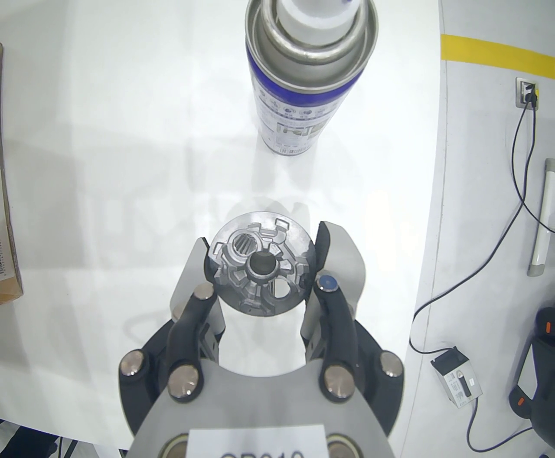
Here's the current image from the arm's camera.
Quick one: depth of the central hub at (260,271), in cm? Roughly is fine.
I'd estimate 10 cm.
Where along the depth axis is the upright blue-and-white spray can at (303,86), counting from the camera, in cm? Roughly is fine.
The camera is 7 cm from the upright blue-and-white spray can at (303,86).
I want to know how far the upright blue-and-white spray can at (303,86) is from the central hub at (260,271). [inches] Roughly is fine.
3 in or so.
